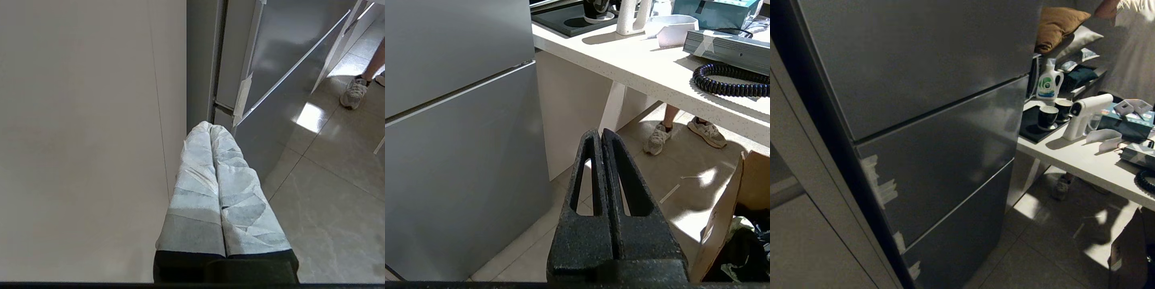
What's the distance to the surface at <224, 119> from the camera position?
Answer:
21.7 in.
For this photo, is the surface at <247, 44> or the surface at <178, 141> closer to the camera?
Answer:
The surface at <247, 44>.
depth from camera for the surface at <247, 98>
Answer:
21.1 in.
